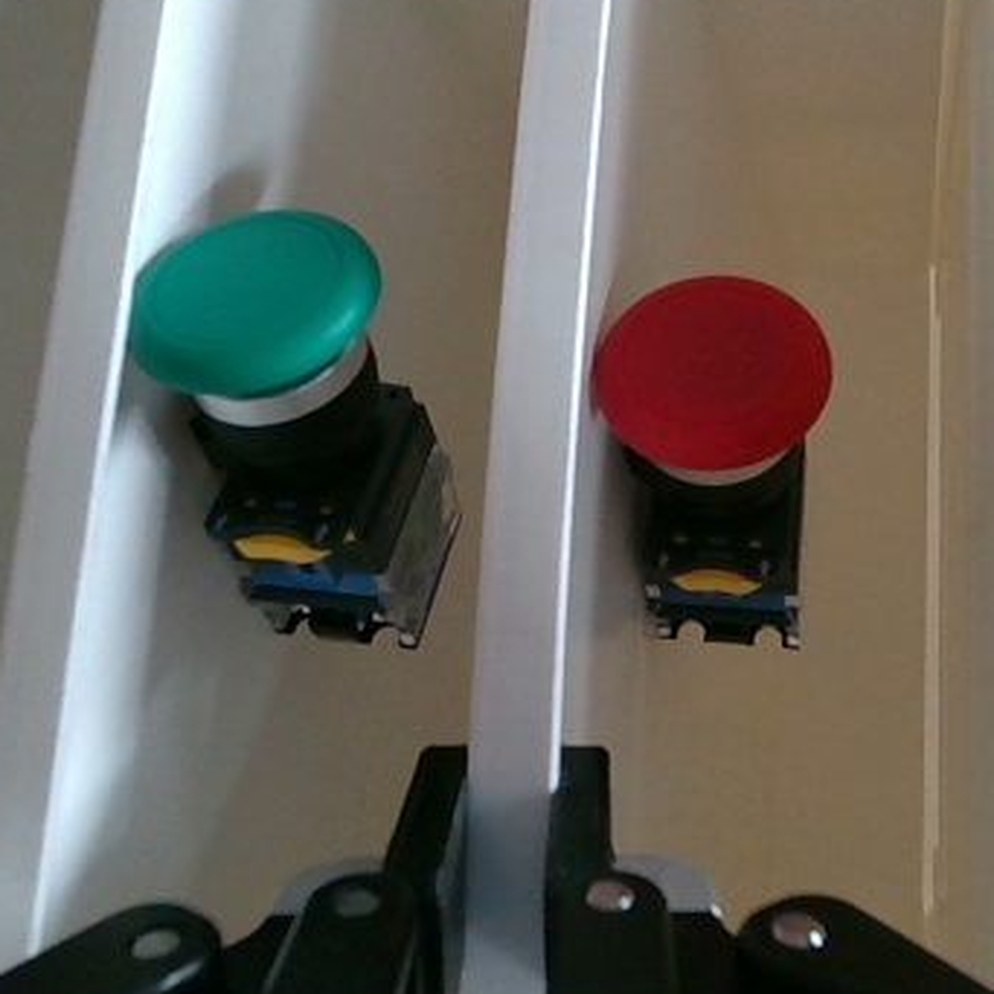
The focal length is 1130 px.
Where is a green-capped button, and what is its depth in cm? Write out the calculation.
Location: (248, 303)
Edge pixels: (135, 303), (376, 303)
Apparent size = 376 - 135 = 241 px
True size: about 3.5 cm
Depth = focal length * true size / apparent size = 1130 * 3.5 / 241 = 16.4 cm
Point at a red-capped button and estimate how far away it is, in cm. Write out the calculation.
Location: (713, 373)
Edge pixels: (713, 277), (713, 469)
Apparent size = 469 - 277 = 192 px
True size: about 3.2 cm
Depth = focal length * true size / apparent size = 1130 * 3.2 / 192 = 18.8 cm
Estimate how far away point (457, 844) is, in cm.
14.1
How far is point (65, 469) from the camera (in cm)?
15.7
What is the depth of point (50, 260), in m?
0.228
